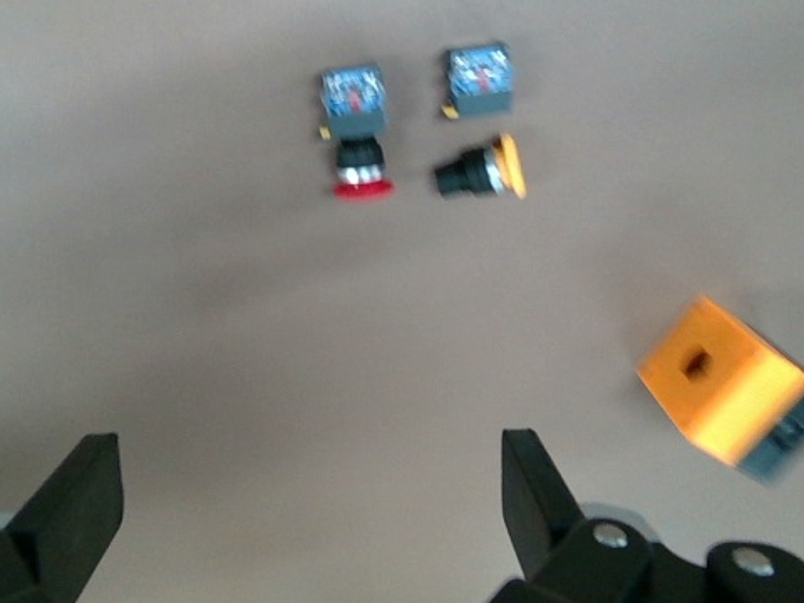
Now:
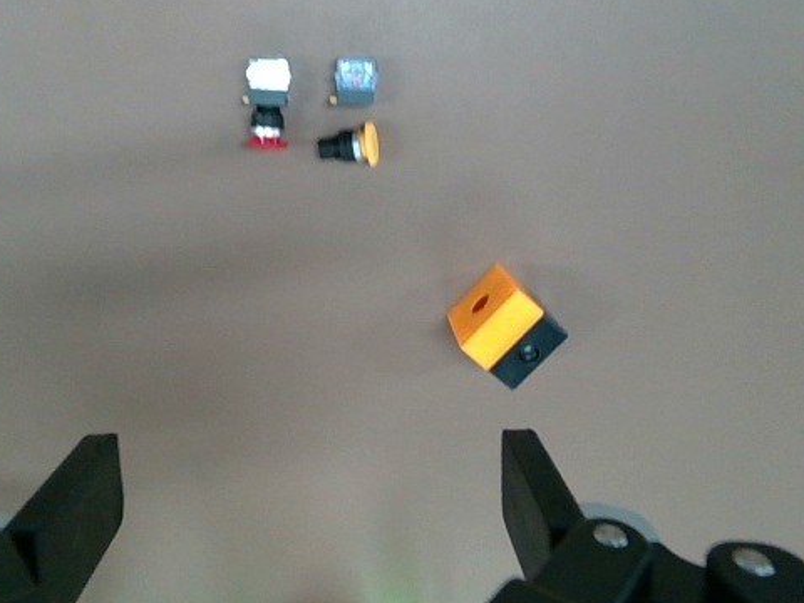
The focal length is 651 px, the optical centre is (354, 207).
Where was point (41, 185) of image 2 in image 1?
[67, 285]
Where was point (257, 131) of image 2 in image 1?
[347, 175]
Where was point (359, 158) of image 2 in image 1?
[499, 188]
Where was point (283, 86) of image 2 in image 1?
[376, 105]
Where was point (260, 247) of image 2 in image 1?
[371, 322]
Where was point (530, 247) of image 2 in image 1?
[748, 268]
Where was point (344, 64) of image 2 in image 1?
[461, 59]
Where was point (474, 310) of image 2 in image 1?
[687, 373]
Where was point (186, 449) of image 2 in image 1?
[311, 577]
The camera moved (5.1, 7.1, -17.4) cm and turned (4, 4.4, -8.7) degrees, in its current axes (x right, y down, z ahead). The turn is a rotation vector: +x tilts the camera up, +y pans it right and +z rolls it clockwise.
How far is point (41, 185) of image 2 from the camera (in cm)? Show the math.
Same point in image 1: (67, 285)
Lens distortion: small
Without the rotation = (67, 285) rotated by (-4, -4.4, 8.7) degrees = (-10, 285)
Shift in y = 285 - 185 = 100 px
Pixels from centre = 285 - 207 = 78 px
Depth = (focal length × move down - pixels from centre × move ahead) / shift = (651 × 7.1 - 78 × (-17.4)) / 100 = (4622.1 - (-1357.2)) / 100 = 5979.3 / 100 = 59.8 cm
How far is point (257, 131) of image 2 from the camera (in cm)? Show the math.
Same point in image 1: (347, 175)
Lens distortion: small
Without the rotation = (347, 175) rotated by (-4, -4.4, 8.7) degrees = (299, 216)
Shift in y = 216 - 131 = 85 px
Pixels from centre = 216 - 207 = 9 px
Depth = (focal length × move down - pixels from centre × move ahead) / shift = (651 × 7.1 - 9 × (-17.4)) / 85 = (4622.1 - (-156.6)) / 85 = 4778.7 / 85 = 56.2 cm
